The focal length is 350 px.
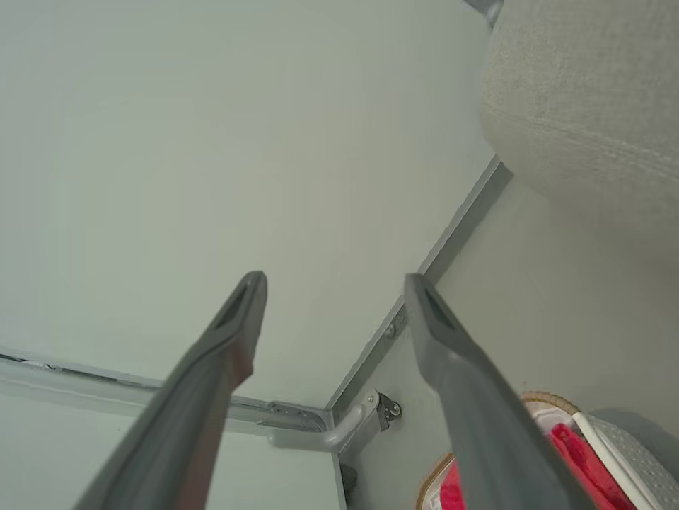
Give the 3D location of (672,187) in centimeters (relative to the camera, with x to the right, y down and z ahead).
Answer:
(17.0, -3.5, 17.7)

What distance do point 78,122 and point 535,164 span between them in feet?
2.08

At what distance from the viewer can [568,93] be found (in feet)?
0.76

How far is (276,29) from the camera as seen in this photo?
51.7 cm

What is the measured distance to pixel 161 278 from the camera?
68.4cm

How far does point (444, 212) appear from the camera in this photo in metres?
0.72

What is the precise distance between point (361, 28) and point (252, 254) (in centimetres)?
44.4

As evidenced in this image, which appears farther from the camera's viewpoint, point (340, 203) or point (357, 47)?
point (340, 203)

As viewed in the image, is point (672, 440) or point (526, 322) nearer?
point (672, 440)

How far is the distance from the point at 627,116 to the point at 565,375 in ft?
1.44

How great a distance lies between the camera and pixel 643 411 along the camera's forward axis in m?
0.41

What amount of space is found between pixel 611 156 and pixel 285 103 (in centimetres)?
48.3

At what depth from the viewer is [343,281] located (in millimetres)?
772

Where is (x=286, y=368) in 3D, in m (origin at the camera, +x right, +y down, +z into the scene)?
(-0.135, 0.290, 0.876)

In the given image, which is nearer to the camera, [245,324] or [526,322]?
[245,324]

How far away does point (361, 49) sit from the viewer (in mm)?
552

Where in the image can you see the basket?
(539,399)

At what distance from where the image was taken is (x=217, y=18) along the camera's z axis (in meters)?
0.49
